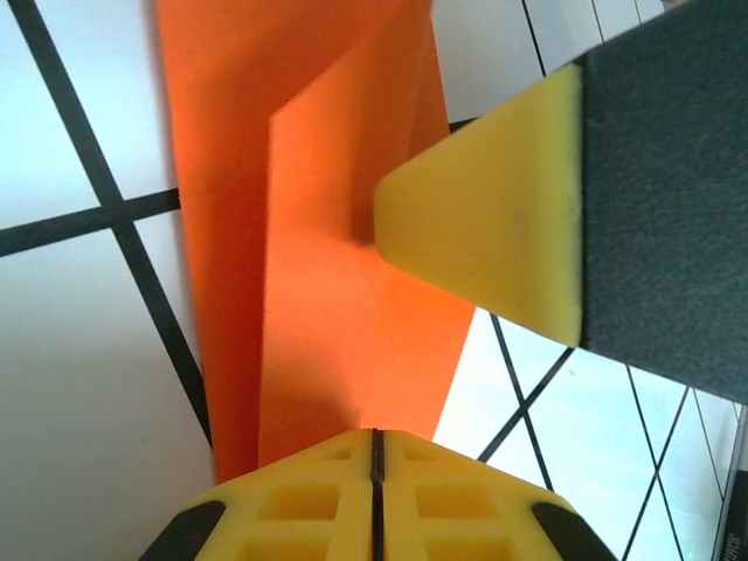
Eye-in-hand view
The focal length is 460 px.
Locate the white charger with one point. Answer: I can't tell, because I don't see any white charger.
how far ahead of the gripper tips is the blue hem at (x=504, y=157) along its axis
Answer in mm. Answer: I don't see a blue hem.
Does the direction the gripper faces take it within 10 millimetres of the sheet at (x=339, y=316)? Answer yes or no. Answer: No.
